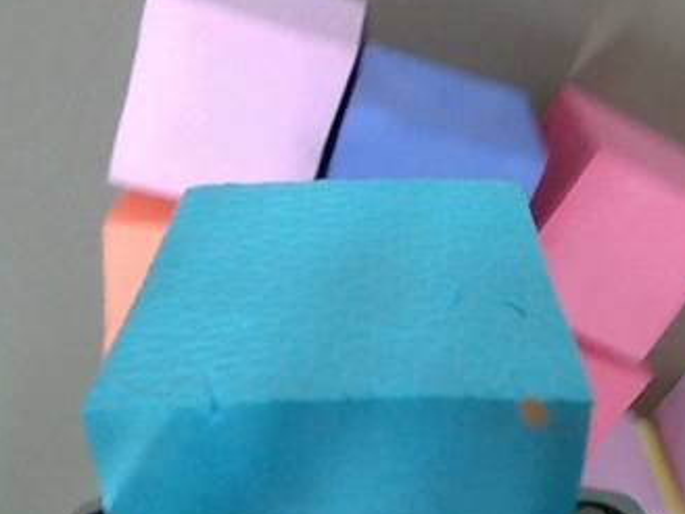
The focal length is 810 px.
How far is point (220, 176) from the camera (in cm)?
24.0
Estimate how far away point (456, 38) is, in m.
0.29
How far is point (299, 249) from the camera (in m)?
0.12
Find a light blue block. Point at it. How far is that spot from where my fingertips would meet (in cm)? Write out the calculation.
Where the fingertips would meet: at (365, 439), depth ≈ 16.4 cm
Light blue block: at (341, 372), depth ≈ 9.6 cm
Ahead = object depth − fingertip depth = 9.6 − 16.4 = -6.8 cm
Right of the fingertips ≈ 0.2 cm
Down from the fingertips ≈ -3.3 cm
Straight-line distance = √(ahead² + right² + down²) = √((-6.8)² + 0.2² + (-3.3)²) = 7.6 cm
